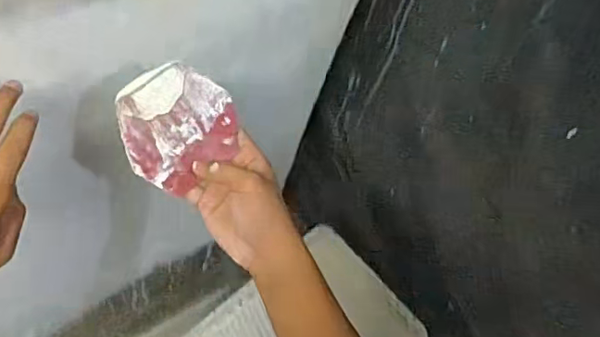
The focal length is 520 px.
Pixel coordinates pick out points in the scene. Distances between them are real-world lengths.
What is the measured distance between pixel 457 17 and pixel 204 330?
60.8cm

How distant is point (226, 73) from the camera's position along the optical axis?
0.575 metres

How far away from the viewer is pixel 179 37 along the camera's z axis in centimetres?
49.5

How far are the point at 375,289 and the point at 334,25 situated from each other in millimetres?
491

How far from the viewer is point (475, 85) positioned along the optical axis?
64.0 cm

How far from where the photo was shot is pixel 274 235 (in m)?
0.423

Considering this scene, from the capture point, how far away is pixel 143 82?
0.420 meters

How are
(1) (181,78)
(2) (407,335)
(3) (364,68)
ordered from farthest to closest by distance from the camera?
(2) (407,335), (3) (364,68), (1) (181,78)

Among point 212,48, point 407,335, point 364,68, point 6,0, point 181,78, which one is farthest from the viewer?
point 407,335

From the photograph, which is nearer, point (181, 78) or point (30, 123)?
point (30, 123)

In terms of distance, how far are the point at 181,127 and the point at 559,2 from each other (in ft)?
1.201

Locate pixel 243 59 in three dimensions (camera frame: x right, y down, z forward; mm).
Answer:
(-62, -120, 575)

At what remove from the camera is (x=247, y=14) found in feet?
1.724

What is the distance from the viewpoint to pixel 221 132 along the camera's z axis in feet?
1.510

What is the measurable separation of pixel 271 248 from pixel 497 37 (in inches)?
13.75

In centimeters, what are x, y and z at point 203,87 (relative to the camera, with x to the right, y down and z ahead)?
(-8.2, -6.9, 44.3)

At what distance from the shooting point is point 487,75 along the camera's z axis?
2.020ft

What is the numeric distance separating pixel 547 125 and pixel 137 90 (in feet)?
1.359

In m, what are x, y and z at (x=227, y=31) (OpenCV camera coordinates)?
(-0.073, -0.139, 0.528)

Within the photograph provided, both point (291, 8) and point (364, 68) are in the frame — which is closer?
point (291, 8)

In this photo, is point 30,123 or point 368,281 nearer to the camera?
point 30,123

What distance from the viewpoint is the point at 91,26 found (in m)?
0.428

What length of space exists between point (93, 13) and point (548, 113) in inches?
17.63
